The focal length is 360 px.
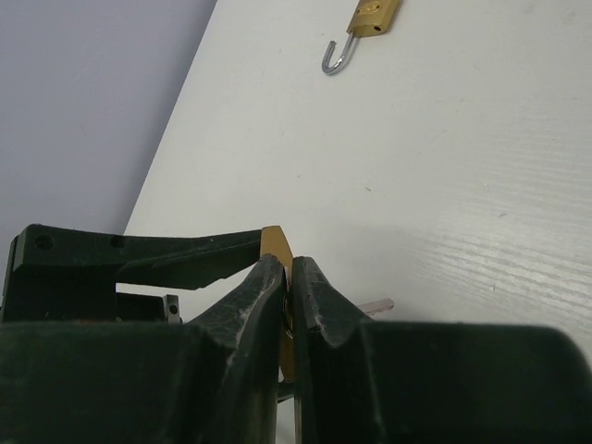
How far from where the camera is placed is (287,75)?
1.465 feet

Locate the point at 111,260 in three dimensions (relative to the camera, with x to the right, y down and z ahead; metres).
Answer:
(-0.090, 0.020, 0.179)

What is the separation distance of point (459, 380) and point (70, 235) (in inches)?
7.60

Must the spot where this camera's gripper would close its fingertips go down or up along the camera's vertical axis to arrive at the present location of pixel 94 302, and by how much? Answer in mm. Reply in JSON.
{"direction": "down", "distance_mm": 25}

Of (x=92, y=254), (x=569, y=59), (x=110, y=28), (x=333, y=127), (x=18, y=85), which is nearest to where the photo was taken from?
(x=92, y=254)

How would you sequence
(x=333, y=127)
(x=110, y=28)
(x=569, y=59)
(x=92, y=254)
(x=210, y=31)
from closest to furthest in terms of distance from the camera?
(x=92, y=254) < (x=569, y=59) < (x=333, y=127) < (x=110, y=28) < (x=210, y=31)

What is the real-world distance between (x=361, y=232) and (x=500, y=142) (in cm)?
11.8

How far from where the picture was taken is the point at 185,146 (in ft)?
1.954

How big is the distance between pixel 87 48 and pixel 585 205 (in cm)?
71.3

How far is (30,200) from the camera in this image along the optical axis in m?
0.606

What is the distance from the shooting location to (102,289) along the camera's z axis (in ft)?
0.629

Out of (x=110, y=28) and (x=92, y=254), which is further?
(x=110, y=28)

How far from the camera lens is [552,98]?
0.225 meters

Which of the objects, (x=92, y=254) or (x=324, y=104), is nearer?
(x=92, y=254)

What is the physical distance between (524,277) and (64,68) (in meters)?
0.702

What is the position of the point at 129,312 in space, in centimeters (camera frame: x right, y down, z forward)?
(-9.8, 5.5, 21.4)

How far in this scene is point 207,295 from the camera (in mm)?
425

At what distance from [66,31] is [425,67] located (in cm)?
58.7

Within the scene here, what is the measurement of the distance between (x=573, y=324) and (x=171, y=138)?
2.041ft

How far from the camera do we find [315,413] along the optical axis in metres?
0.063

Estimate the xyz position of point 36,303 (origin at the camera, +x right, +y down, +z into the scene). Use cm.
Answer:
(-12.0, 4.0, 16.8)

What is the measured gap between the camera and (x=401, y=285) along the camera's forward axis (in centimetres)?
25.9

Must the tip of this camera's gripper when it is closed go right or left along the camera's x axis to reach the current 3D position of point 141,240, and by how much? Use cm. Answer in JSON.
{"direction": "left", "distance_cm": 7.7}

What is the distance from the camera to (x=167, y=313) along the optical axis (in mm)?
227

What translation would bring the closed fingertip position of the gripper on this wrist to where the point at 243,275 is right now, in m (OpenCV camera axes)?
(-0.051, 0.041, 0.241)

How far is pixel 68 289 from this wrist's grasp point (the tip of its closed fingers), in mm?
115

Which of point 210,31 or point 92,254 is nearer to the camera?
point 92,254
